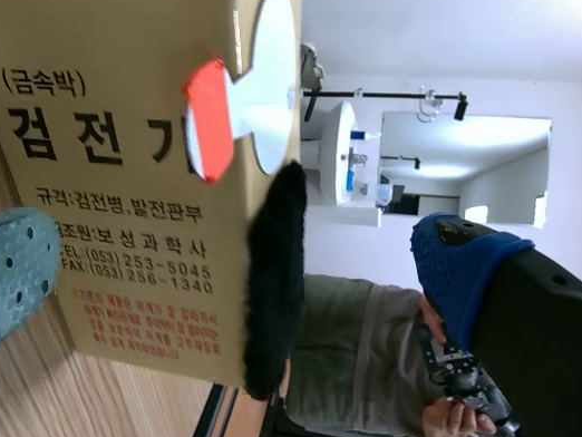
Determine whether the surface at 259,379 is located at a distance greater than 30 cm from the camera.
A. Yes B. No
B. No
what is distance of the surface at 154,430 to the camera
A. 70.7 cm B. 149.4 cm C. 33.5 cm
C. 33.5 cm
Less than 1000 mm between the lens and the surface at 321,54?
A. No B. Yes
A. No
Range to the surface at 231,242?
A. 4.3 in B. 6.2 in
B. 6.2 in
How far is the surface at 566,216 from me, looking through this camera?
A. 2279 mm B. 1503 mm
A. 2279 mm
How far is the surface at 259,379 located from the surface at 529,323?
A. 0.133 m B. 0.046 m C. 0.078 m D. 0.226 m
A. 0.133 m
